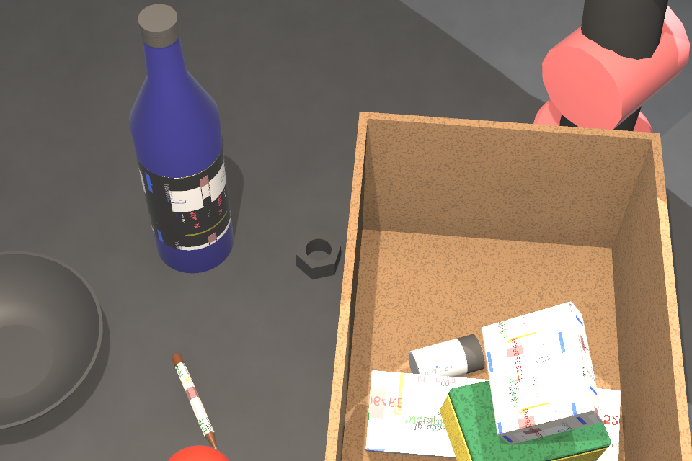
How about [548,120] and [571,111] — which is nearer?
[571,111]

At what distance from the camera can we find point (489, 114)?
1208mm

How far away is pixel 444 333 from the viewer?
1.049 metres

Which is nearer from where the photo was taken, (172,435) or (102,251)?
(172,435)

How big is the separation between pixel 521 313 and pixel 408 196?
153 millimetres

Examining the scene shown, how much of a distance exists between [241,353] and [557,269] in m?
0.315

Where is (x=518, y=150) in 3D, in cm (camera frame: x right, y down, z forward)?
(15.2, -7.1, 99.7)

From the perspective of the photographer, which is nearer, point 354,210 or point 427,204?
point 354,210

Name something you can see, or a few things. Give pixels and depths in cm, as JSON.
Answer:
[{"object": "box", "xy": [540, 374], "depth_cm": 85.0}, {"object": "nut", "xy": [318, 266], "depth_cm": 107.0}]

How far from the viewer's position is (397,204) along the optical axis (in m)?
1.078

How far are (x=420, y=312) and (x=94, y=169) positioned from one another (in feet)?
1.210

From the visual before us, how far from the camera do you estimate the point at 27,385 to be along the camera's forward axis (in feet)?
3.319

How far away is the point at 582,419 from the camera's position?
2.732 ft

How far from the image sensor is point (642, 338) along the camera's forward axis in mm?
949

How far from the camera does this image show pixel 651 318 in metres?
0.922

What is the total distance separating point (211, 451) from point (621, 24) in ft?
1.666

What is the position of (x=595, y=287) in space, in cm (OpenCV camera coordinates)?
(23.9, 5.4, 108.2)

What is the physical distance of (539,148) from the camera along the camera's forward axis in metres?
0.993
